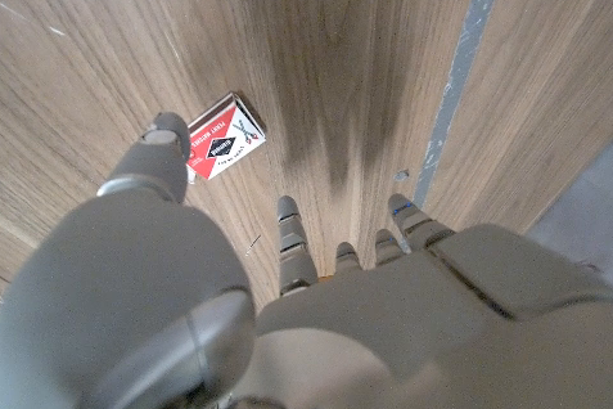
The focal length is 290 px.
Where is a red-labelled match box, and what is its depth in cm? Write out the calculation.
Location: (225, 136)
Opposite edges: (203, 115), (237, 162)
Size in the image = sqrt((237 - 203)^2 + (162 - 115)^2) = 58 px
True size: about 3.7 cm
Distance = focal length * true size / size in the image = 290 * 3.7 / 58 = 18.5 cm
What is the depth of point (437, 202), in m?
0.35
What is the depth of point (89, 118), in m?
0.17
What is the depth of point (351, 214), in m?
0.32
